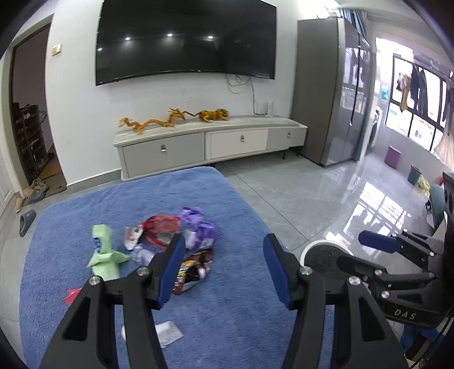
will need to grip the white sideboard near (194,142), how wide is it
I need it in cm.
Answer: 31.6 centimetres
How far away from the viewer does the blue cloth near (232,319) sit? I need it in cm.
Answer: 18.9 centimetres
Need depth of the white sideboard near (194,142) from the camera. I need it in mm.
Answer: 1189 millimetres
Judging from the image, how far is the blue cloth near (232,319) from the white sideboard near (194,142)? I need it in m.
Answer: 1.148 metres
